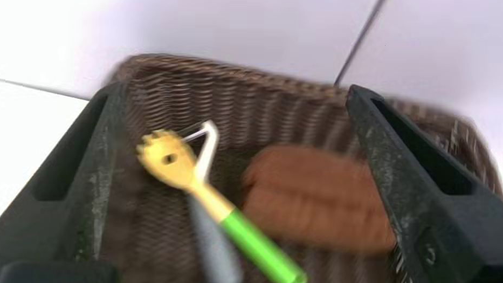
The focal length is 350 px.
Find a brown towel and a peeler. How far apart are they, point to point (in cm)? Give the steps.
Brown towel: pixel (314, 205), depth ≈ 25.6 cm
Peeler: pixel (223, 270), depth ≈ 27.4 cm
Difference across the image ≈ 8.8 cm
Depth difference = 27.4 - 25.6 = 1.8 cm
Straight-line distance = sqrt(difference across the image^2 + depth difference^2) = sqrt(8.8^2 + 1.8^2) = 9.0 cm
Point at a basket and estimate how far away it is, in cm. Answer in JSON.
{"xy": [268, 109], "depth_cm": 30.5}
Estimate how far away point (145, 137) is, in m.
0.32
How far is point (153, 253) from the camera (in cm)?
29.9
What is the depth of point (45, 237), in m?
0.07
